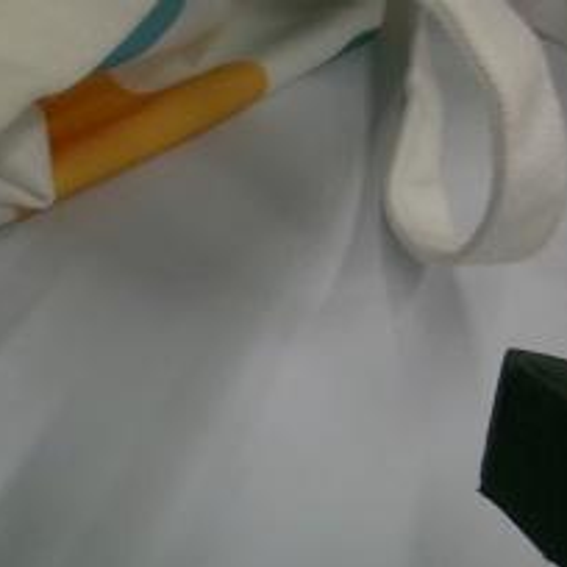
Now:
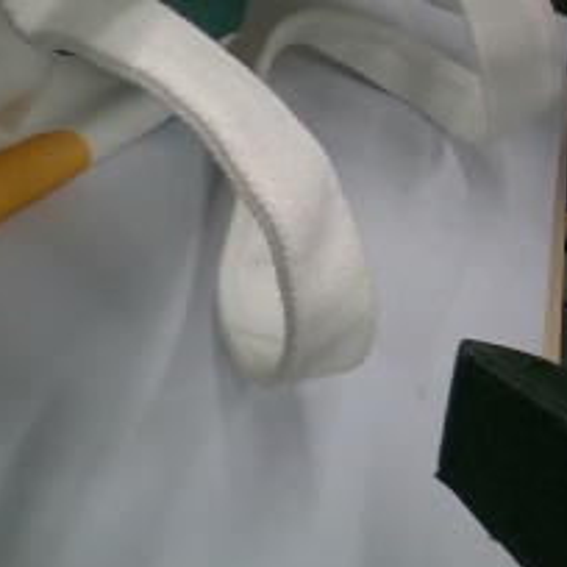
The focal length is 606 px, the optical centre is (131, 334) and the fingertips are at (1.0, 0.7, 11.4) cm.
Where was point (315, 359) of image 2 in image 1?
[512, 227]
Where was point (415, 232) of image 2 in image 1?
out of view
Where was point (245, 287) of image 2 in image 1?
[412, 202]
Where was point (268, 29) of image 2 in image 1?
out of view
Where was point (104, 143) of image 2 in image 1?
[280, 73]
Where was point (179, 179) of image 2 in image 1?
[342, 111]
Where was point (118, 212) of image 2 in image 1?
[290, 136]
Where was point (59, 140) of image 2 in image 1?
[241, 70]
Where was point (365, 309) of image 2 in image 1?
[559, 187]
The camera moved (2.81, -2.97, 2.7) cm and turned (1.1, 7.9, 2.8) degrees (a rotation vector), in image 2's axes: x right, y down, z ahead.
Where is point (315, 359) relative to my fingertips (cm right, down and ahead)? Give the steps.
In image 1: (512, 227)
Lens distortion: small
Without the rotation = (512, 227) rotated by (-1.1, -7.9, -2.8) degrees = (398, 231)
Disparity in y = 231 - 359 = -128 px
Pixels from centre = 231 - 334 = -103 px
Depth = (focal length * move down - pixels from centre * move ahead) / disparity = (606 * (-2.97) - (-103) * 2.7) / (-128) = (-1799.82 - (-278.1)) / (-128) = -1521.72 / (-128) = 11.9 cm
Right of the camera = (x - centre x) * depth / focal length = (315 - 131) * 11.9 / 606 = 3.6 cm
Down from the camera = (y - centre y) * depth / focal length = (359 - 334) * 11.9 / 606 = 0.5 cm
From the fingertips = (right, down, depth) - fingertips = (3.6, 0.5, 11.9) - (1.0, 0.7, 11.4) = (2.6, -0.2, 0.5) cm
If I closed now, would that point be between the fingertips? maybe
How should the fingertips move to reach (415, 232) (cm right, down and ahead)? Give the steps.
In image 1: out of view, so can't triangulate
Depth by eye: about 22.8 cm
Right of the camera = (x - centre x) * depth / focal length = (415 - 131) * 22.8 / 606 = 10.7 cm
Down from the camera = (y - centre y) * depth / focal length = (232 - 334) * 22.8 / 606 = -3.8 cm
From the fingertips = (right, down, depth) - fingertips = (10.7, -3.8, 22.8) - (1.0, 0.7, 11.4) = (9.7, -4.5, 11.4) cm
If I closed now, would that point be between the fingertips? no
